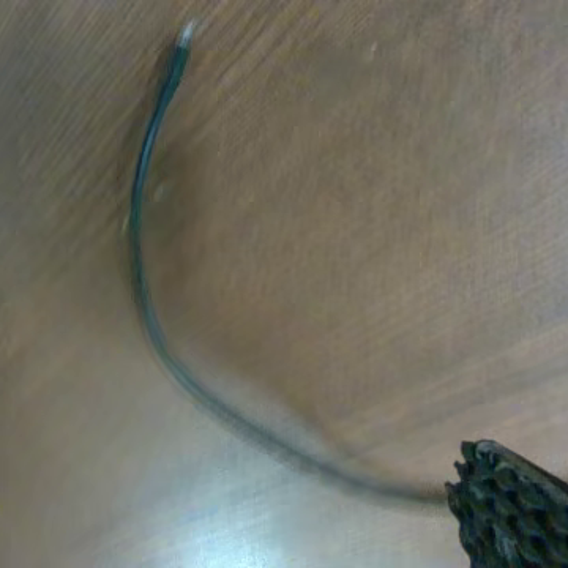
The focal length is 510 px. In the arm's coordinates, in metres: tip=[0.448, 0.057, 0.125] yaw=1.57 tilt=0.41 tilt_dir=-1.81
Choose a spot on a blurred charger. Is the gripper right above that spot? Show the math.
Blurred charger: pixel (147, 300)
Going straight down, the gripper lands at: (346, 265)
Gap right in the image ≈ -0.098 m
Gap up in the image ≈ -0.031 m
Image right, in the arm's axes = (cos(yaw), sin(yaw)) = (cos(1.57), sin(1.57)) = (0.001, 1.000)
Image up, in the arm's axes = (-sin(yaw), cos(yaw)) = (-1.000, 0.001)
Move = gap right × image right + gap up × image up = -0.098 × (0.001, 1.000) + (-0.031) × (-1.000, 0.001) = (0.031, -0.098) m
Goal = tip + move = (0.448, 0.057) + (0.031, -0.098) = (0.479, -0.041) m
Distance to move = √(0.031² + (-0.098)²) = 0.103 m
Lined up (within 0.02 m)? 0.103 ≥ 0.02, so no
